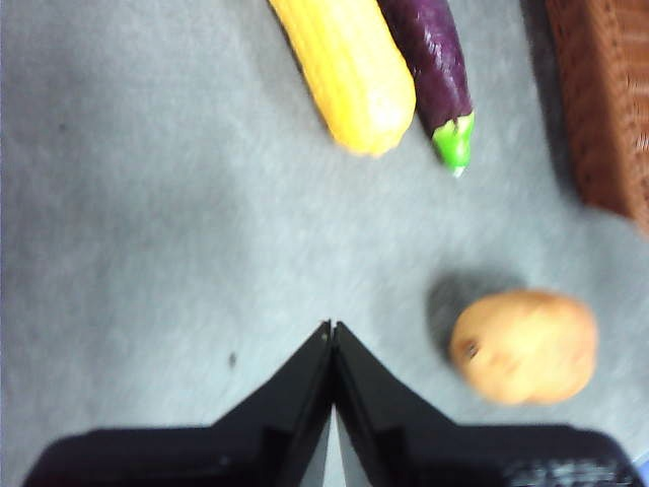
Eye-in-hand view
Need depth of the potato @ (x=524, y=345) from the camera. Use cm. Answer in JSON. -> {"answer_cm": 21.8}
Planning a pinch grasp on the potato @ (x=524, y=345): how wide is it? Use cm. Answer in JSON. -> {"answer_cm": 5.7}
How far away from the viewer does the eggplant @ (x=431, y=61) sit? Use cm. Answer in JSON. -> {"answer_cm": 24.3}
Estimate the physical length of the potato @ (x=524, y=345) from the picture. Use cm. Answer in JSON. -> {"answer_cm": 8.0}
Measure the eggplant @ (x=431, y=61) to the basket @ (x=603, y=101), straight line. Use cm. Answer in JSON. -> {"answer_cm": 14.3}
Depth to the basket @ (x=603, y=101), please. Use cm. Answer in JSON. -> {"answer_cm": 30.7}
